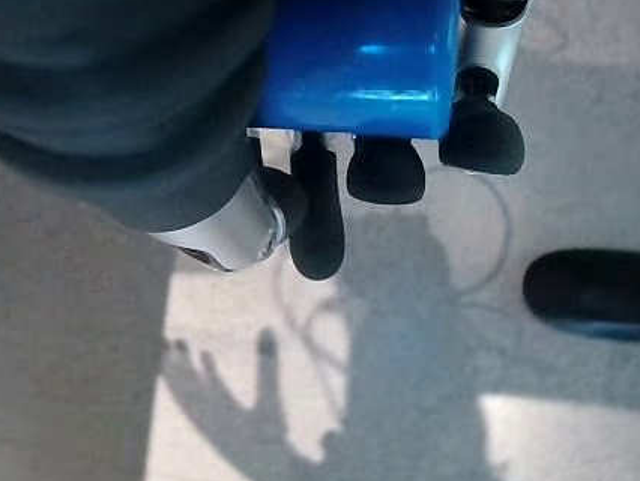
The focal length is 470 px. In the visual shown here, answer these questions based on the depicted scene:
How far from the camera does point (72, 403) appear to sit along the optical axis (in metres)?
0.495

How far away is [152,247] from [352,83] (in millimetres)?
434

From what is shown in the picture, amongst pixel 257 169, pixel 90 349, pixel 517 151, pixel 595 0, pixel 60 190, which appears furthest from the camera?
pixel 90 349

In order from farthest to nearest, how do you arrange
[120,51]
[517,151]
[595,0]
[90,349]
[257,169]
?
[90,349] > [595,0] > [517,151] > [257,169] > [120,51]

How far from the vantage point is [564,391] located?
0.393 m

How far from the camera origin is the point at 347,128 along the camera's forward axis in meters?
0.096

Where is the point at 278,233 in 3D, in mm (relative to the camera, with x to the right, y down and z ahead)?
(-9, -2, 109)

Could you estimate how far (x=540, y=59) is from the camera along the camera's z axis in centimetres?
40.5

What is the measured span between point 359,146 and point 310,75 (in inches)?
1.77

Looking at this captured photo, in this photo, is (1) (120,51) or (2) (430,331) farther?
(2) (430,331)

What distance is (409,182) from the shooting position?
0.127 meters

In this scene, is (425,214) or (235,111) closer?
(235,111)

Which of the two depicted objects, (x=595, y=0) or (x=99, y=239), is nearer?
(x=595, y=0)

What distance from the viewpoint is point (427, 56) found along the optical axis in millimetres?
84

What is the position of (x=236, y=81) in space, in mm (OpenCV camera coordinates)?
(-12, -23, 69)

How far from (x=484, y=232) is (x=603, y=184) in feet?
0.337

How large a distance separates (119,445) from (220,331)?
6.00 inches

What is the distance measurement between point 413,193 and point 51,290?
0.492 metres

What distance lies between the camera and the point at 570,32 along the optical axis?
40.0 cm

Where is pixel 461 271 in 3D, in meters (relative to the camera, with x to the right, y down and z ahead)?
(0.124, 0.026, 0.414)

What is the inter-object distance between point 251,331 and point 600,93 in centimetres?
37.1

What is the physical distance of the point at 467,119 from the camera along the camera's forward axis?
12.3 centimetres

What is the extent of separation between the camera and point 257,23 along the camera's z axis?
6.5 cm
